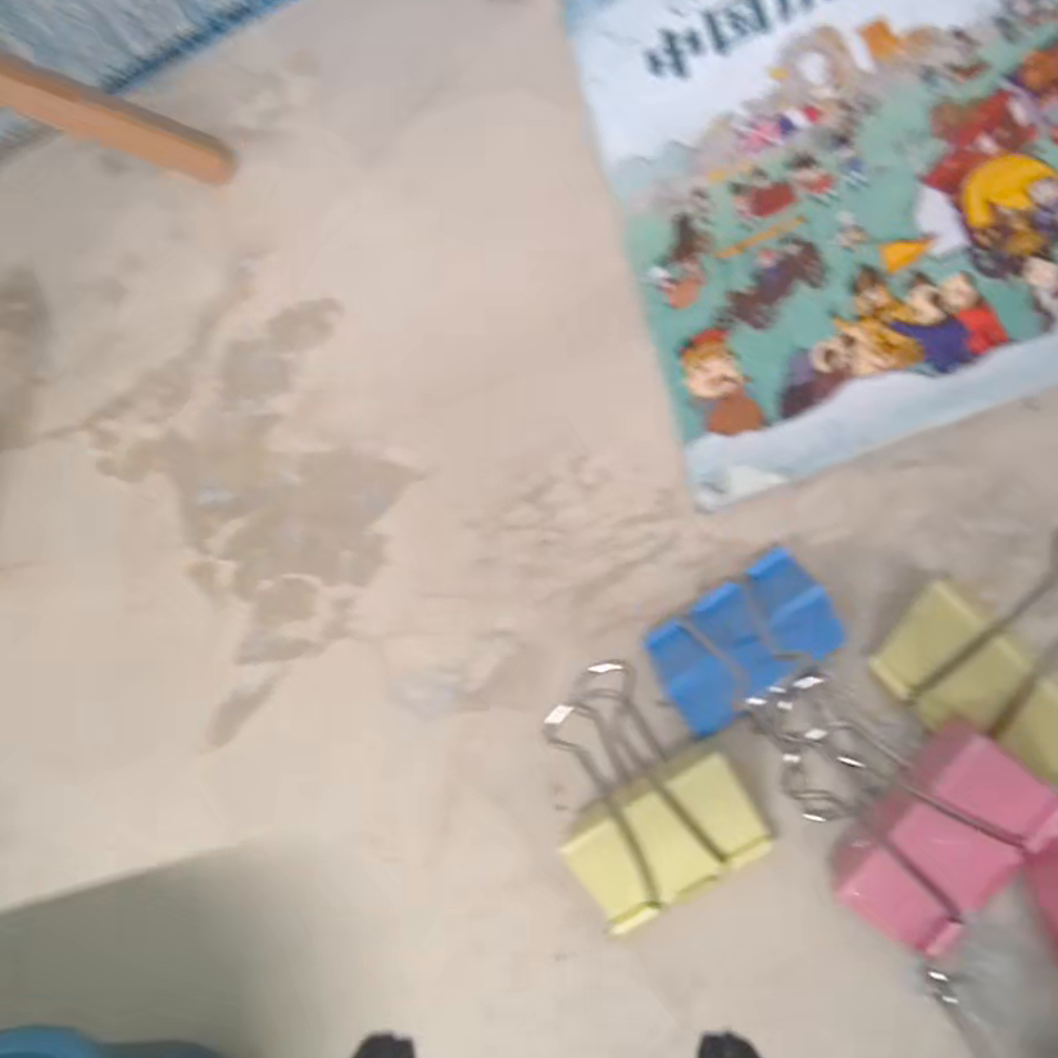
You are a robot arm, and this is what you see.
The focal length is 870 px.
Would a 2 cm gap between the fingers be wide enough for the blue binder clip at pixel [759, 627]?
No
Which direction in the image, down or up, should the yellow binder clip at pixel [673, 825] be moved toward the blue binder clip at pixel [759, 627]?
up
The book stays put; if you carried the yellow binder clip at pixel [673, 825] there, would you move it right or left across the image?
right
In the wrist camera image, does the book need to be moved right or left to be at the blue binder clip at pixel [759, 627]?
left
